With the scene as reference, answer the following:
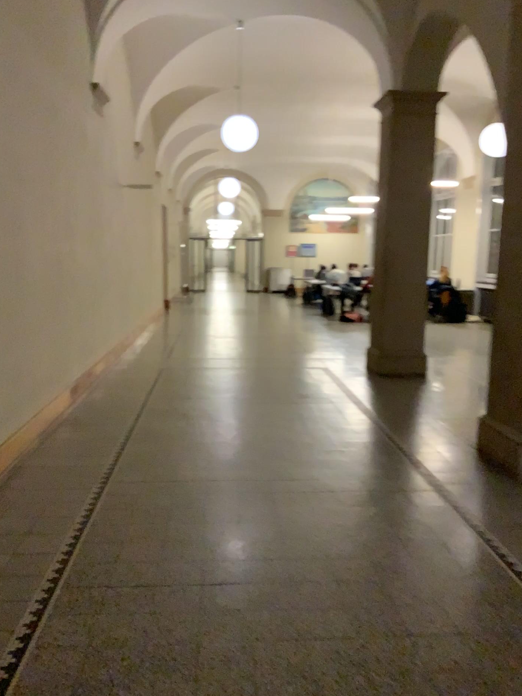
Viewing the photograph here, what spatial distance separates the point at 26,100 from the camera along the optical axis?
4335 mm

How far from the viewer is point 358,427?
4895 millimetres

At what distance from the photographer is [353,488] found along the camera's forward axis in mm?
3664

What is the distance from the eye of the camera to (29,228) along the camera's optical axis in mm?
4510

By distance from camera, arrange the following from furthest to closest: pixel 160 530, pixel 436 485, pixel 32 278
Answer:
1. pixel 32 278
2. pixel 436 485
3. pixel 160 530

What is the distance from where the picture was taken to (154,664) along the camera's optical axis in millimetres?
2106

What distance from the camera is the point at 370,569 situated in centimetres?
273

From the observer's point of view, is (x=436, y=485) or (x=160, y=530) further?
(x=436, y=485)

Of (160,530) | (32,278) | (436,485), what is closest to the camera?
(160,530)

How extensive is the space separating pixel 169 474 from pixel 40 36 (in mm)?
3510

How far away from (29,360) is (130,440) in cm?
97

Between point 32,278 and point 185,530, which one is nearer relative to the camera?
point 185,530

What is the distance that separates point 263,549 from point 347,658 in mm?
833

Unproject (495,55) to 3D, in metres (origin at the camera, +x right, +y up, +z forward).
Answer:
(1.72, 2.14, 4.36)

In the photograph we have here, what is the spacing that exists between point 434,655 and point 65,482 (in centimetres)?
239

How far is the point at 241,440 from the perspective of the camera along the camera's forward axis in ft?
14.8

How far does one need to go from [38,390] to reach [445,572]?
3287mm

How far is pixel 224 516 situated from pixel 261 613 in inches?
35.3

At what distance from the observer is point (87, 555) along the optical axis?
2830 mm

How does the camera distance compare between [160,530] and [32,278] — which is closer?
[160,530]

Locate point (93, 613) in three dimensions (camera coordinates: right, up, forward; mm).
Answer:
(-663, -1053, 2385)

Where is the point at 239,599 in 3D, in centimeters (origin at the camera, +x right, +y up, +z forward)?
(-9, -104, 249)

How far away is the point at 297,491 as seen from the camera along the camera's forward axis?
11.9 feet
